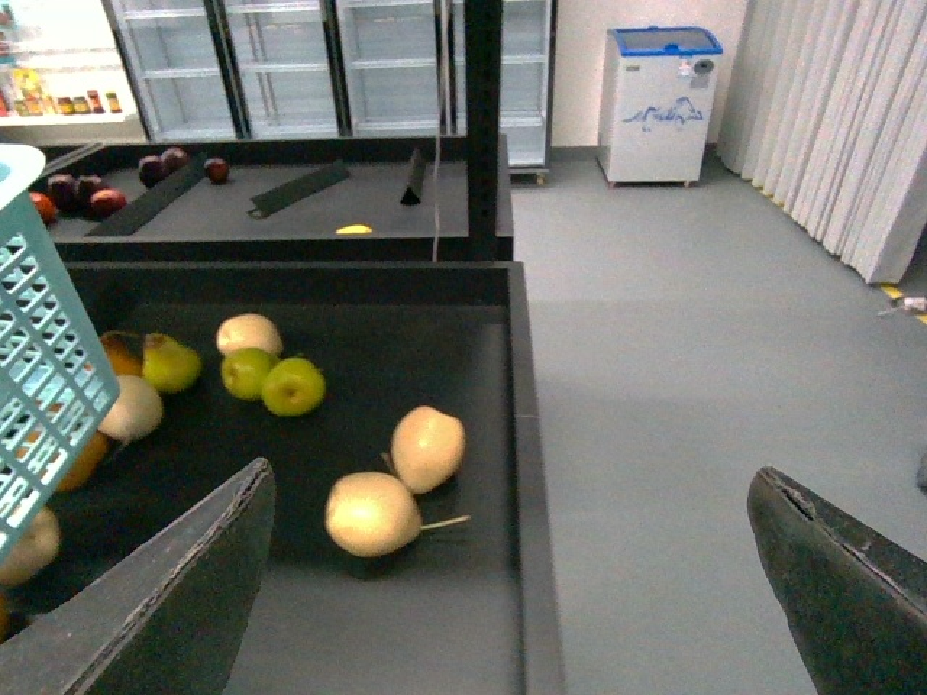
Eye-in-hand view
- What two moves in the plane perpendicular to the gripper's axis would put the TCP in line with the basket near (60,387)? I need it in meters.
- Go 0.30 m to the left and 0.15 m down.
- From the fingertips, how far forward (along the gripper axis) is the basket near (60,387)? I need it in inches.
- Something like 10 in.
